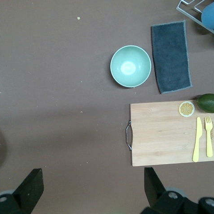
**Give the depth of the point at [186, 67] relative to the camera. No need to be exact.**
approx. 62 cm

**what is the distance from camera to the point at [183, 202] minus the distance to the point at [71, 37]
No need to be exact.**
approx. -49 cm

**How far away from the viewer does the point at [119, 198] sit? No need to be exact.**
approx. 67 cm

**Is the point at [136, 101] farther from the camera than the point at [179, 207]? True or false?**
true

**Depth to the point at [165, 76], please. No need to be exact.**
approx. 62 cm

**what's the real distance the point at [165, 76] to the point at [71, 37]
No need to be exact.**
approx. 36 cm

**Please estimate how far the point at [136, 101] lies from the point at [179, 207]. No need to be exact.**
approx. 54 cm

